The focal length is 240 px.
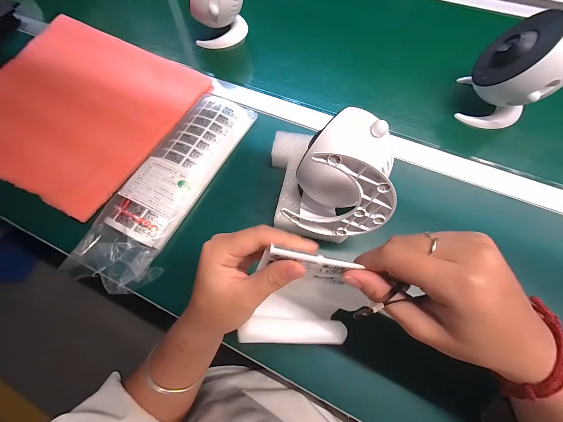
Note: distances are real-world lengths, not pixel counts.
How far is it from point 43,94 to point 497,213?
79.3 centimetres

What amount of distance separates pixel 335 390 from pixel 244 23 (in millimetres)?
673

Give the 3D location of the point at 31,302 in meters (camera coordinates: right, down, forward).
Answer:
(-1.101, 0.405, 1.053)

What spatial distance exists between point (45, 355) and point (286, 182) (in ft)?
4.858

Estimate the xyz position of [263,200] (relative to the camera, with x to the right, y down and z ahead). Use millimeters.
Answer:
(-31, -17, 400)

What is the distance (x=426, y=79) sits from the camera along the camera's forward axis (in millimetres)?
451

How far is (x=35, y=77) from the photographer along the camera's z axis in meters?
0.458

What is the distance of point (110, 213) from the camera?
1.137ft

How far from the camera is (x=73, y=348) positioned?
1.066m

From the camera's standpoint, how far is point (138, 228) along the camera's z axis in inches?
12.97

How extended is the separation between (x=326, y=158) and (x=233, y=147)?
9.09 inches

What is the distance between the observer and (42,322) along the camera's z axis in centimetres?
107.2

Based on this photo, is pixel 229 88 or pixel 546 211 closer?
pixel 546 211

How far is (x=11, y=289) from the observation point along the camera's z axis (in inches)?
39.19

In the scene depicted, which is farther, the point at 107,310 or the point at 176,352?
the point at 107,310

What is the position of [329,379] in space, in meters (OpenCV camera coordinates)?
(0.058, 0.201, 0.284)

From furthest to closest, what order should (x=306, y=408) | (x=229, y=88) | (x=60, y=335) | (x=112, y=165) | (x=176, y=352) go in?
(x=60, y=335) → (x=229, y=88) → (x=112, y=165) → (x=306, y=408) → (x=176, y=352)

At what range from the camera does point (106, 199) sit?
37.5cm

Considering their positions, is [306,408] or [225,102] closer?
[306,408]

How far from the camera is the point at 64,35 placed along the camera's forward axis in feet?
1.654

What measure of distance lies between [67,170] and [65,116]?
0.354 feet

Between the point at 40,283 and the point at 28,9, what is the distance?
1.018 metres

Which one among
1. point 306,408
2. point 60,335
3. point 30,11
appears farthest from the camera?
point 60,335
